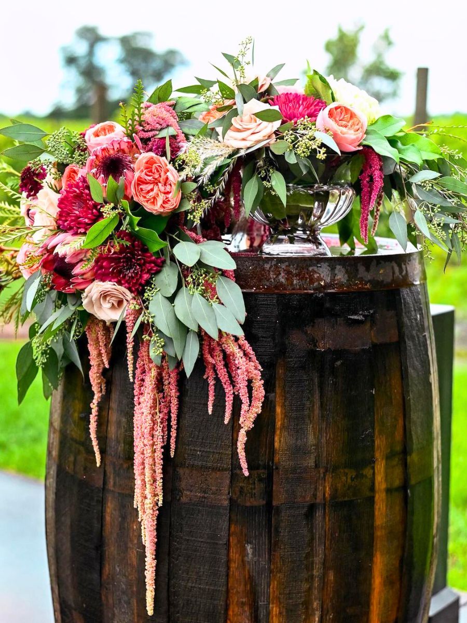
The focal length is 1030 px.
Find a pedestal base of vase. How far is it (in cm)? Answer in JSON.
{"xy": [296, 245], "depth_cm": 167.7}
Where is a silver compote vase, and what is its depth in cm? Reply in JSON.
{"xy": [302, 217], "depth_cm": 165.6}
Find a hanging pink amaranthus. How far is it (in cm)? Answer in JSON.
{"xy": [152, 446], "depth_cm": 150.6}
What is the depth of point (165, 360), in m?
1.515
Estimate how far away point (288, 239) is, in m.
1.677
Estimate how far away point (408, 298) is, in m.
1.644
